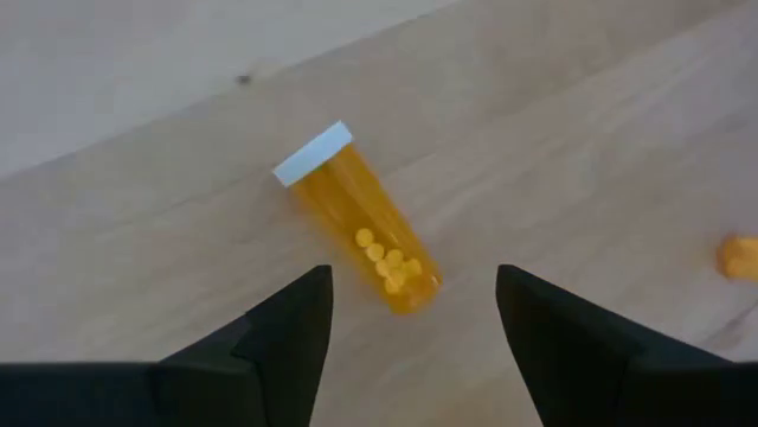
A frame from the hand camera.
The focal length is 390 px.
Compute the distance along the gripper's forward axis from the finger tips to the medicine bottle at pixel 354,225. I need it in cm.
3
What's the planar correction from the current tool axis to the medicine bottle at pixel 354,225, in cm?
left: 2, then up: 1
